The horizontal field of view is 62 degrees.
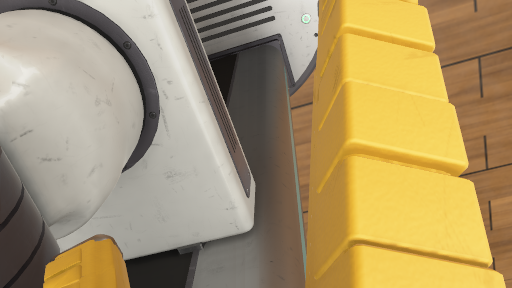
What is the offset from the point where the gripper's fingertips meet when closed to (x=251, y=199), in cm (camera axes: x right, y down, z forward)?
(-1.4, 3.3, 26.1)

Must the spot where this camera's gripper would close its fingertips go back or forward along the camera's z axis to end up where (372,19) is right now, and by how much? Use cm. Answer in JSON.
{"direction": "back", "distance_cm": 6.7}

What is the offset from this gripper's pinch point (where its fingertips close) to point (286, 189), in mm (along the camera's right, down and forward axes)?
(23, 29, 316)

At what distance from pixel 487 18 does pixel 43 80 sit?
48.02 inches

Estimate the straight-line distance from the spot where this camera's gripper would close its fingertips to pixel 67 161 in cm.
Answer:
15.2

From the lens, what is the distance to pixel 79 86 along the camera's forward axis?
0.241 meters

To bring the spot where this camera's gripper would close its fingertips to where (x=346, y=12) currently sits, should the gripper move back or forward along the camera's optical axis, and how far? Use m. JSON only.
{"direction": "back", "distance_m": 0.067}

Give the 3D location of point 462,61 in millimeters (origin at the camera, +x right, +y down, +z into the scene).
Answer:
(586, -234, 1204)

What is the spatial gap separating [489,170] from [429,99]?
1.503 m

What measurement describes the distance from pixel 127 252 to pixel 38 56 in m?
0.224

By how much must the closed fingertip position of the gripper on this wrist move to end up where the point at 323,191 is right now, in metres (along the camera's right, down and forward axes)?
(0.001, -0.013, -0.077)

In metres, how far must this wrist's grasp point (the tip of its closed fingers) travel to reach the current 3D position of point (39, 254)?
0.121

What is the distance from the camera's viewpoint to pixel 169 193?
1.183ft

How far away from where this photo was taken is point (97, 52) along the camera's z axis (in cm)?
27.0

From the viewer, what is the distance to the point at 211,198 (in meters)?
0.362

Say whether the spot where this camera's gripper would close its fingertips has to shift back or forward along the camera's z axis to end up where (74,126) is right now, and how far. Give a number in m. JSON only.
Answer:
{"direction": "forward", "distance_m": 0.099}

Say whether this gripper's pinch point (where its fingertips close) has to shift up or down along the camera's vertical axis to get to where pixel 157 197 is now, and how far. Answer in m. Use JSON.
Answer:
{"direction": "down", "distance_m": 0.026}

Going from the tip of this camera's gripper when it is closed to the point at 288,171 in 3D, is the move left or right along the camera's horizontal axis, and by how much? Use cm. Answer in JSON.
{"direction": "right", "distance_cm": 2.9}

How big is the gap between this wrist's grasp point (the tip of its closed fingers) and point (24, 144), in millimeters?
152

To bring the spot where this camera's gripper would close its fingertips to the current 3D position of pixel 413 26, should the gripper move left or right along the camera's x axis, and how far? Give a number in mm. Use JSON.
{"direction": "right", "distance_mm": 18}
